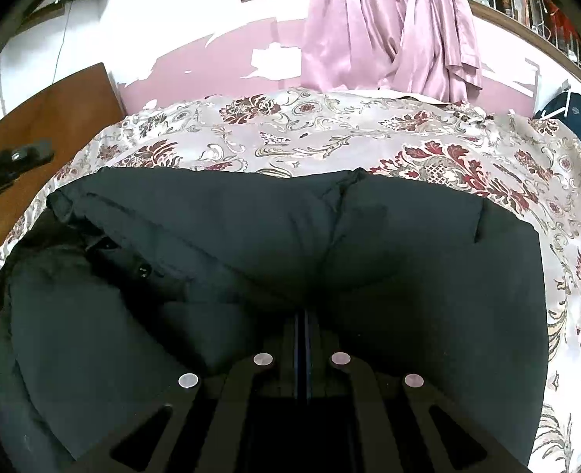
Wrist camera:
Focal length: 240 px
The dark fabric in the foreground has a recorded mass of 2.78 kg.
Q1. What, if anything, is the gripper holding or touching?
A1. The gripper appears to be touching the dark fabric in front of it.

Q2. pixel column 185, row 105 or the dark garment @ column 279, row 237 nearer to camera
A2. dark garment @ column 279, row 237

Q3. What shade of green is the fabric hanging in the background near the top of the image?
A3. The fabric hanging in the background is not green; it is pink.

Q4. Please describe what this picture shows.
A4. A dark, rumpled piece of fabric lies on a pale surface with a reddish floral pattern, with pink fabric hanging in front of a partly pink wall in the background and dark gripper parts at the bottom edge.

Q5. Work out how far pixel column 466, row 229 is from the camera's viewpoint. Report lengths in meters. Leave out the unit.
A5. 0.103

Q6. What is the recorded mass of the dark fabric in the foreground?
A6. 2.78 kg

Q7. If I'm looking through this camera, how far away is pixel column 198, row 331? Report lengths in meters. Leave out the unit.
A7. 0.102

